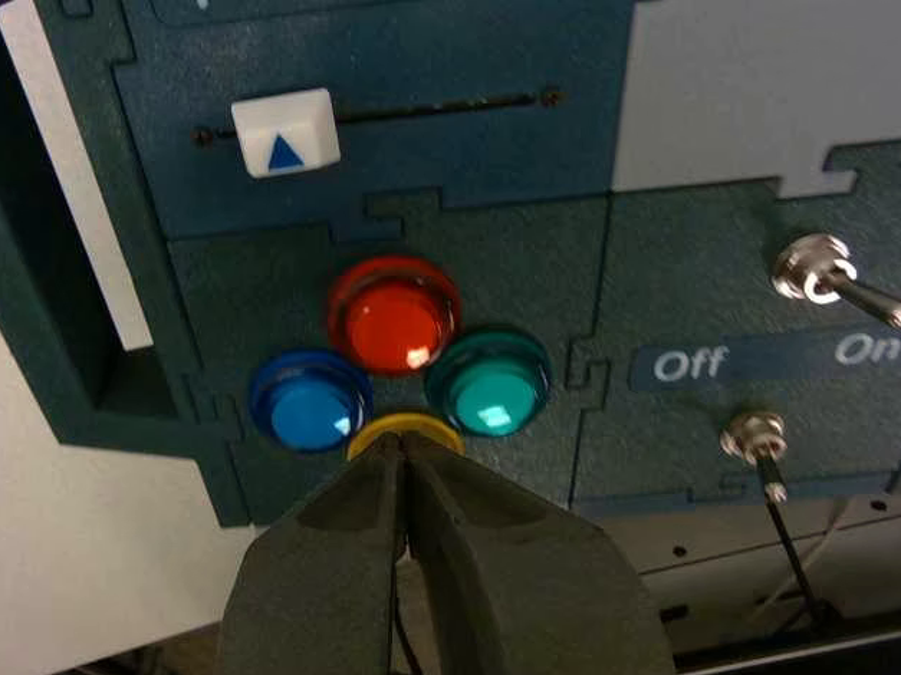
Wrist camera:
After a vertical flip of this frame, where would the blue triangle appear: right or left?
left

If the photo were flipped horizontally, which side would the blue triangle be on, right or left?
right

